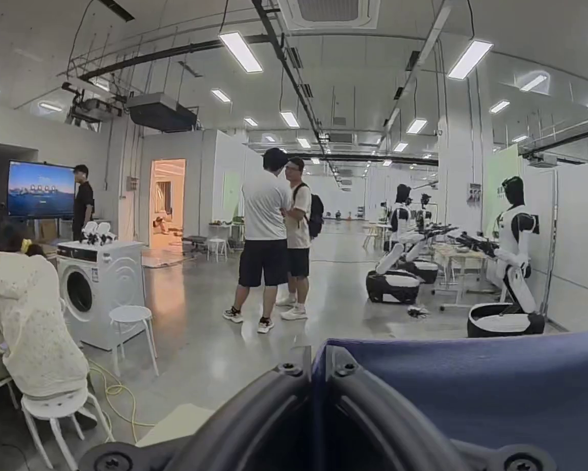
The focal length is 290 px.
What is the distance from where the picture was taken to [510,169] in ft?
9.55

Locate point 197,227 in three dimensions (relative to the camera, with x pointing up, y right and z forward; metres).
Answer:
(0.194, -2.446, 7.117)

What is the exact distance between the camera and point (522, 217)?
1870 millimetres

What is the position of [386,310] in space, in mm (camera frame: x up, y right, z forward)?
(-946, 1138, 3417)

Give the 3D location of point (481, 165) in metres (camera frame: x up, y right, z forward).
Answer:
(1.447, 3.882, 5.080)

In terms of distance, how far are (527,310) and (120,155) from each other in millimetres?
8352

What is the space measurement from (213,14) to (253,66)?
1.96 m

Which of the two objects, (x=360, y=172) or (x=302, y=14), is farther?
(x=360, y=172)

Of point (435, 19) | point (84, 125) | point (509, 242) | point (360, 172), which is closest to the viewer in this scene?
point (509, 242)

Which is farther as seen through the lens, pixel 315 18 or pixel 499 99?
pixel 499 99

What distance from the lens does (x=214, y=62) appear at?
21.932 feet

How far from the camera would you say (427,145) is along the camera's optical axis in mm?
7375

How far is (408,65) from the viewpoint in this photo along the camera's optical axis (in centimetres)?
593.6

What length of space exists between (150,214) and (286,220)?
5.66 meters

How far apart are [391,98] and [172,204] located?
6.94 meters

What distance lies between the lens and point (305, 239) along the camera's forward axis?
3.08 m

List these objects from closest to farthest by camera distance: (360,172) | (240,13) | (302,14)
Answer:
(302,14), (240,13), (360,172)

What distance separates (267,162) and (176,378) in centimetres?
193.6

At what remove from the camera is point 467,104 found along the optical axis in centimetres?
506.8

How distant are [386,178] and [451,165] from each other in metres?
2.31

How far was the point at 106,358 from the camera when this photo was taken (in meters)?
1.88

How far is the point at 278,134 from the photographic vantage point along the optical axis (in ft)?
27.76
